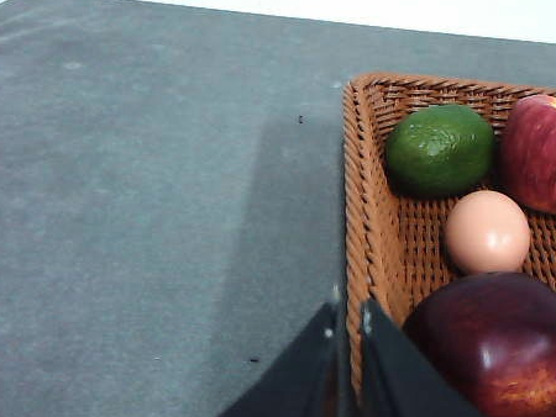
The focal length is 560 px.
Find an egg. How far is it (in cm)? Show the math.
Position in the image: (488, 233)
Edges: (445, 231), (530, 231)
Size in the image = 530 - 445 = 85 px
Physical size ≈ 4.4 cm
Distance from the camera = focal length × physical size / size in the image = 560 × 4.4 / 85 = 29.0 cm
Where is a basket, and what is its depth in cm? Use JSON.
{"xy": [370, 221], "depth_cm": 24.5}
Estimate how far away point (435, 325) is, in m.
0.205
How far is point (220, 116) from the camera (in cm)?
46.0
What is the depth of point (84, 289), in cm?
28.3
